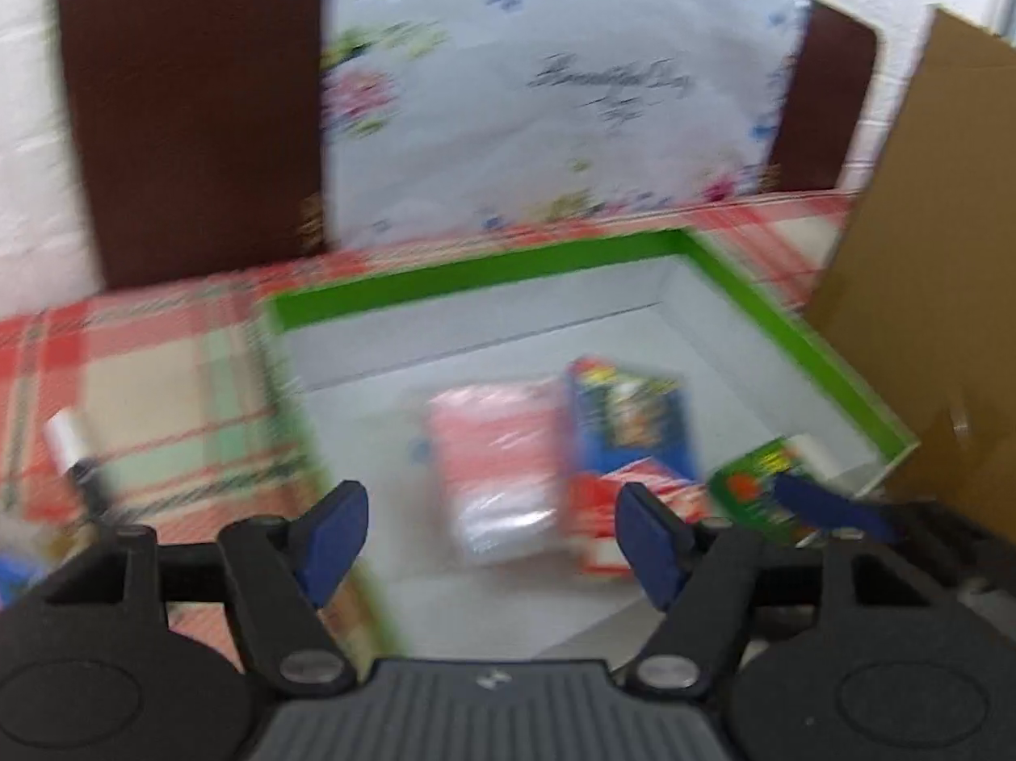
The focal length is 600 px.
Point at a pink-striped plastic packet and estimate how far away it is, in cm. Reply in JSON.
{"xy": [497, 471], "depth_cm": 25.4}
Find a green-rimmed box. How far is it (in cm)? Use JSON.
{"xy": [481, 282], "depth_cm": 32.3}
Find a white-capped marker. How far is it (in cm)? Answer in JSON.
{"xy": [77, 459], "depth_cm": 24.1}
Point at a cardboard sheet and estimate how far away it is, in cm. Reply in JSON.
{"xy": [990, 318], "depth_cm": 23.8}
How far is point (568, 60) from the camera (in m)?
0.411
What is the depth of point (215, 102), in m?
0.317
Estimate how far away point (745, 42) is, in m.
0.476
